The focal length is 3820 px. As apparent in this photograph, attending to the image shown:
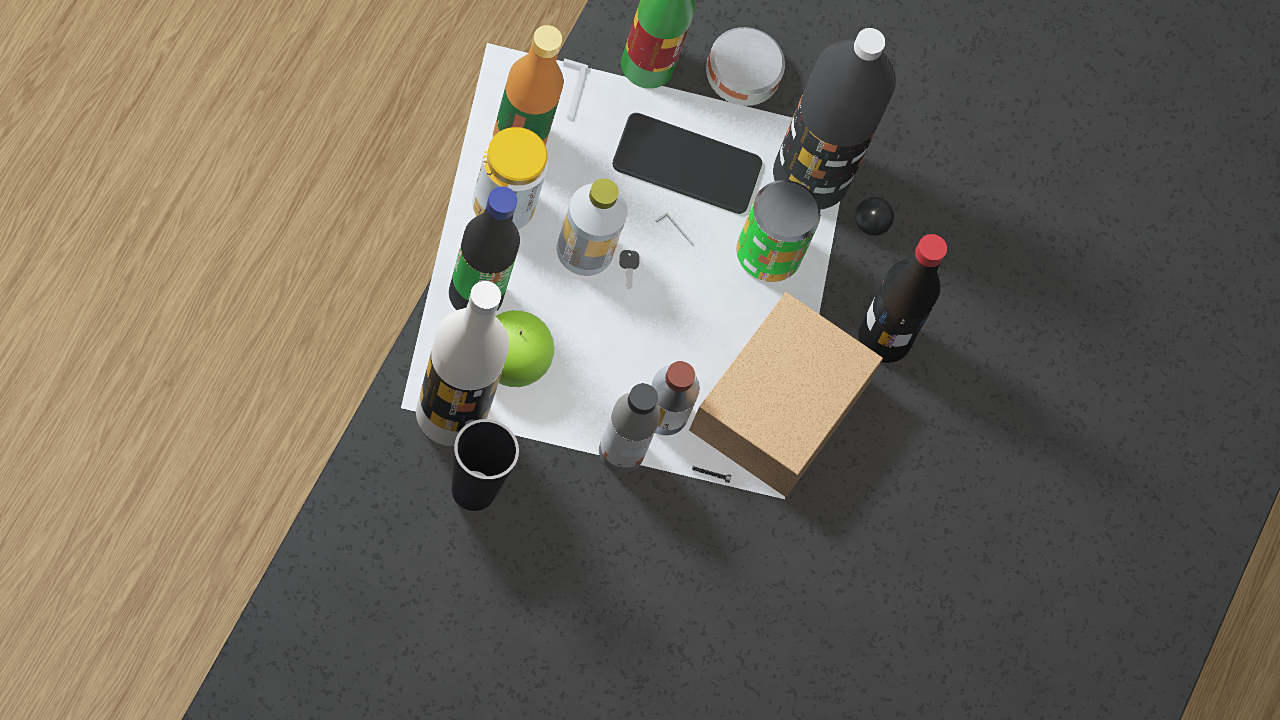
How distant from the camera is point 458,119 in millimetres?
5182

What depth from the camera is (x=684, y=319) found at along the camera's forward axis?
415.6cm

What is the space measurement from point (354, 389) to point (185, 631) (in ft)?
1.321

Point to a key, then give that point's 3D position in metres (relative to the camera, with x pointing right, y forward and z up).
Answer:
(629, 264), at (-0.011, 4.170, 0.104)

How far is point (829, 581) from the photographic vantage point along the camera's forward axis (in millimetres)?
4059

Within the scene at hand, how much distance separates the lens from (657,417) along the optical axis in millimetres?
3980

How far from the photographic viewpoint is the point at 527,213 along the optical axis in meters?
4.135

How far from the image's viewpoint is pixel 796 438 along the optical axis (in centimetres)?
404.7

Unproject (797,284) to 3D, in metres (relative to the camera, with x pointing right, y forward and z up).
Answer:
(0.173, 4.195, 0.083)

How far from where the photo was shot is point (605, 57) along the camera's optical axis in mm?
4274

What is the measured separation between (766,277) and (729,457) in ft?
0.707

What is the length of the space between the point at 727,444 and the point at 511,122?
421 millimetres

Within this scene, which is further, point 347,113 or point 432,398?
point 347,113

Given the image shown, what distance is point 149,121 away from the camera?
16.755 feet

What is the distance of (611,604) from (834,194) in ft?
1.774

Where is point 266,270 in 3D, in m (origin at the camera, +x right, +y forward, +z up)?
(-0.493, 5.046, 0.118)
